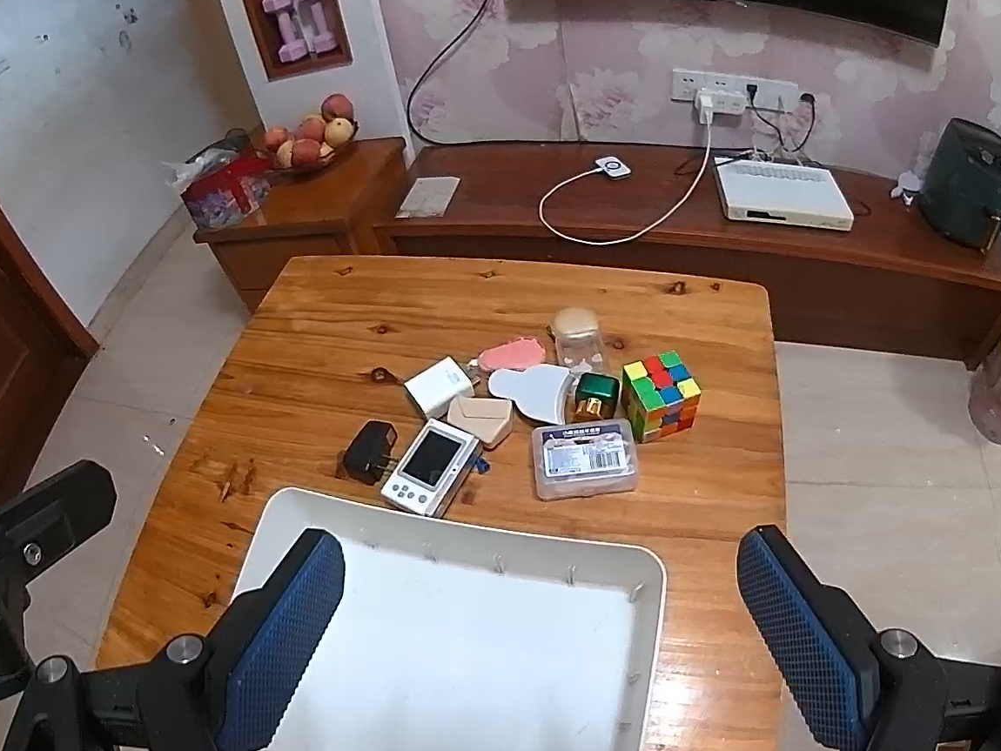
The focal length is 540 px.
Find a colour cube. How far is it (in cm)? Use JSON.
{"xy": [661, 392], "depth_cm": 44.8}
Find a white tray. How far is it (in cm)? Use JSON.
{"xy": [463, 722], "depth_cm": 34.2}
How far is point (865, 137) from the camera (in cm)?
113.9
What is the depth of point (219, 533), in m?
0.45
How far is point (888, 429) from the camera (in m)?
1.15
